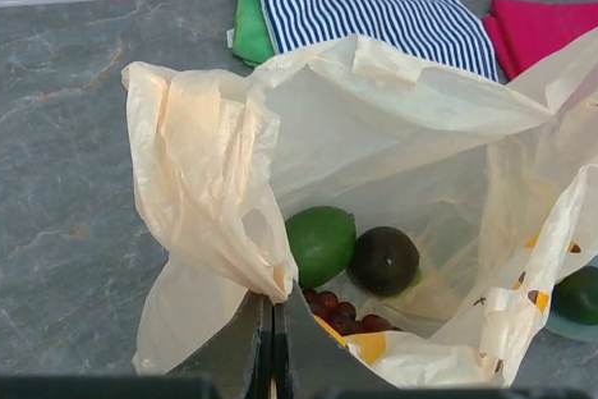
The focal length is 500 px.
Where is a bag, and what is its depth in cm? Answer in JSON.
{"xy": [498, 177], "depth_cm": 34.8}
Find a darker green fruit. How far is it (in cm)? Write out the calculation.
Pixel: (322, 230)
Edge pixels: (316, 208), (333, 276)
Span in the image = sqrt((333 - 316)^2 + (276 - 208)^2) = 70 px
True span: about 6.3 cm
Distance = focal length * true span / span in the image = 500 * 6.3 / 70 = 45.0 cm
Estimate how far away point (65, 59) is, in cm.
51.0
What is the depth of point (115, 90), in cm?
51.0
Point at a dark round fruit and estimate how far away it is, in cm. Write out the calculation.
Pixel: (382, 269)
Edge pixels: (371, 292), (397, 231)
Span in the image = sqrt((397 - 371)^2 + (292 - 231)^2) = 66 px
True span: about 5.9 cm
Distance = focal length * true span / span in the image = 500 * 5.9 / 66 = 44.7 cm
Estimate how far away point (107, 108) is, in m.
0.50
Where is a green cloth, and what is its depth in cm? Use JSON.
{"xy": [252, 46], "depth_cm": 54.9}
